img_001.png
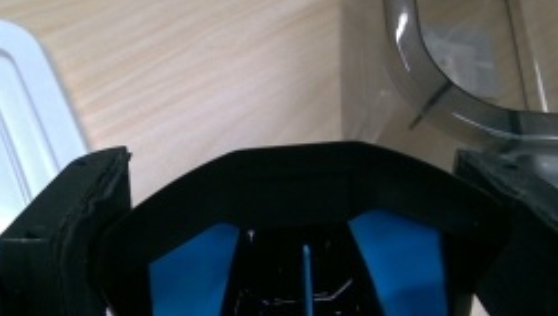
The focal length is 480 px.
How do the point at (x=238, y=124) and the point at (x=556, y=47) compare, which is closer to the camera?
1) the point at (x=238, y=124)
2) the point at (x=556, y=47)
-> 1
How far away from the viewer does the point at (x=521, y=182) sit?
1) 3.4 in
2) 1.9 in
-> 1
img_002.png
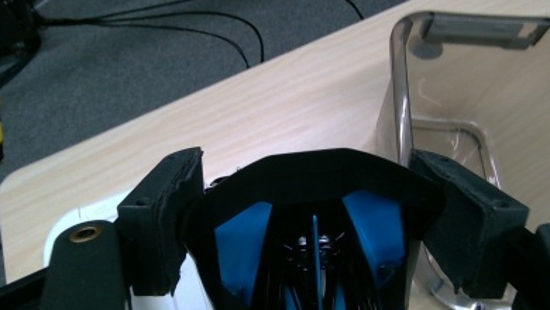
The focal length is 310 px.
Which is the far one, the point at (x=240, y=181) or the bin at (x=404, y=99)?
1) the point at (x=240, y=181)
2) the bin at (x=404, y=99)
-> 2
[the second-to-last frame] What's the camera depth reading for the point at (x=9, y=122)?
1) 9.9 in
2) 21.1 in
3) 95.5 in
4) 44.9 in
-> 1
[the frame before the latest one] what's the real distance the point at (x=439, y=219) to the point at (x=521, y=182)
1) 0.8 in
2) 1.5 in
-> 1
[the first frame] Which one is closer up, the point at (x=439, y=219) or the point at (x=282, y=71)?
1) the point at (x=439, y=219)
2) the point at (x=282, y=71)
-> 1
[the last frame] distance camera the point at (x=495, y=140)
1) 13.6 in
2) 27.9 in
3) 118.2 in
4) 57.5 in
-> 1
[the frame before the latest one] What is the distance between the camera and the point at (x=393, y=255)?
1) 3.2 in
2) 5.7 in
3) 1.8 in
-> 1
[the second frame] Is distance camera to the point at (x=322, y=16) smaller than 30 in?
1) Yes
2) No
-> 2
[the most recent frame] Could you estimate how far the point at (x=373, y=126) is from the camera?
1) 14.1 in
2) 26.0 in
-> 1
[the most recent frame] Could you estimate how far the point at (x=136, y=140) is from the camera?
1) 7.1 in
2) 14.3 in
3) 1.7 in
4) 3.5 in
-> 2
